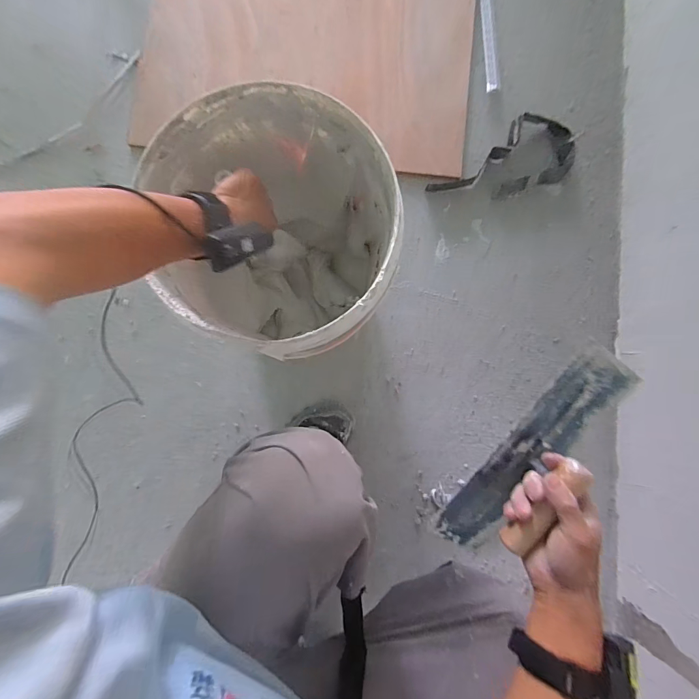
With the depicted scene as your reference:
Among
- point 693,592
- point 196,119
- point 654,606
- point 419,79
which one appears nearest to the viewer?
point 196,119

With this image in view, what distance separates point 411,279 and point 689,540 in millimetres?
617

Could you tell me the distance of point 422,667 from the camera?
462 millimetres

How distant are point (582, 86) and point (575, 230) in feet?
1.079

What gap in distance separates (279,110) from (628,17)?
85.9cm

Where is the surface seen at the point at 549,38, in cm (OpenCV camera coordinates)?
(45.3, -70.8, 81.4)

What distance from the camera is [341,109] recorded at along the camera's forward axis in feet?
1.328

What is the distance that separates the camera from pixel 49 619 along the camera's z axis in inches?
5.66

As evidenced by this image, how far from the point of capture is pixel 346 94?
78.7 centimetres

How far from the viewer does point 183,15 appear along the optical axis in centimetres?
76.2

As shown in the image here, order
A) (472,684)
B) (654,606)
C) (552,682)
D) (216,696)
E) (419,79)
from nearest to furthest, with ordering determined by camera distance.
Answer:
(216,696) < (552,682) < (472,684) < (654,606) < (419,79)

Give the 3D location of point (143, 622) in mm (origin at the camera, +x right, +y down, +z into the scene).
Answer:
(-106, 139, 193)

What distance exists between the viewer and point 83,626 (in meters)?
0.156

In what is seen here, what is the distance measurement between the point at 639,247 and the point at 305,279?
26.20 inches

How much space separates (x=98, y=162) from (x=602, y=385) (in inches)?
38.98

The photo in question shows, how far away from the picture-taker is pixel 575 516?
36.7cm

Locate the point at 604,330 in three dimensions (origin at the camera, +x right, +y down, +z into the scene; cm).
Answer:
(53.3, -4.3, 77.8)

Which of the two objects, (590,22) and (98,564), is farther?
(590,22)

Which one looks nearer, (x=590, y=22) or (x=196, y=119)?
(x=196, y=119)

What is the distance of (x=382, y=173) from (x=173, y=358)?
0.557m

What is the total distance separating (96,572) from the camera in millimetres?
697

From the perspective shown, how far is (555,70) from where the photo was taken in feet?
2.621

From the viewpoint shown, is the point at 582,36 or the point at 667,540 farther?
the point at 582,36
